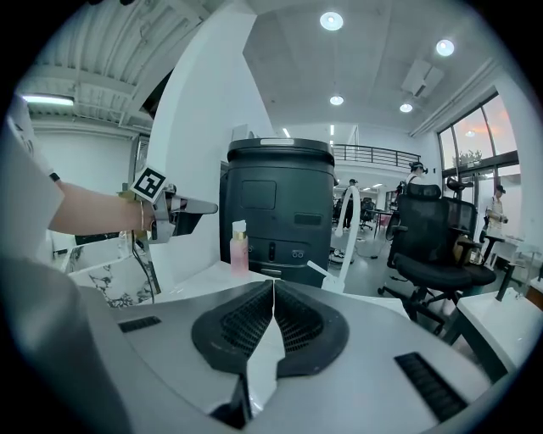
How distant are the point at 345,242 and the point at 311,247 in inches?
102.75

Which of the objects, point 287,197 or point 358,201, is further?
point 287,197

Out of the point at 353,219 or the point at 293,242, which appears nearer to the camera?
the point at 353,219

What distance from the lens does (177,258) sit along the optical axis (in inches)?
14.34

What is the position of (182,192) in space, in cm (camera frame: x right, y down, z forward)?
(-30.4, -8.2, 36.7)

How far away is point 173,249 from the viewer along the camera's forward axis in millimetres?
350

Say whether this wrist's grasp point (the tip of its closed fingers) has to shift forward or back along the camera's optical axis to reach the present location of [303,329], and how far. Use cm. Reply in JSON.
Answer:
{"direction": "back", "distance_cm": 4.1}

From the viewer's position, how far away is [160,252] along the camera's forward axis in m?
0.312

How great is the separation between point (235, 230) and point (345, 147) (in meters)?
6.379

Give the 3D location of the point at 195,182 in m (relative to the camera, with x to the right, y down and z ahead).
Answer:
(-0.283, -0.125, 0.408)

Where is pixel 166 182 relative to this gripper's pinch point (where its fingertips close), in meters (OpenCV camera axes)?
(-0.208, -0.123, 0.100)

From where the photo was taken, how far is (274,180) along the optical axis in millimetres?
526

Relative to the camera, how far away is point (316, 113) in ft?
13.660

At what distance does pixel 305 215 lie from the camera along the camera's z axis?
1.746 ft

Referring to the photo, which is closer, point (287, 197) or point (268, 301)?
point (268, 301)

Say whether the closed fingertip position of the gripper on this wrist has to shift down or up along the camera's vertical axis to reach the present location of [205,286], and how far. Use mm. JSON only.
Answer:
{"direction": "down", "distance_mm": 177}

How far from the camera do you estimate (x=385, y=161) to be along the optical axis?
13.759 feet

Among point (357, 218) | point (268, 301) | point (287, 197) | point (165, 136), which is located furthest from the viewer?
point (287, 197)

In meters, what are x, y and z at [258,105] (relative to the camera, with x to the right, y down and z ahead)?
(-0.343, -2.363, 2.179)

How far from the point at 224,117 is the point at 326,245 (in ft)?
2.477

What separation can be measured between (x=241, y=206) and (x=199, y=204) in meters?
0.311

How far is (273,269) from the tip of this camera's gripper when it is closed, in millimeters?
505

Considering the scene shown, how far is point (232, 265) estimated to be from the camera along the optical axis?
36.0cm

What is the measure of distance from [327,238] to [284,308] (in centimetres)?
54.0

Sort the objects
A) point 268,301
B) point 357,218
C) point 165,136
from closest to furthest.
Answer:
point 268,301
point 357,218
point 165,136

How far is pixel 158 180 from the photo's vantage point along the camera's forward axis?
19.6cm

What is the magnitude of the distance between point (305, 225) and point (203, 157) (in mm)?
490
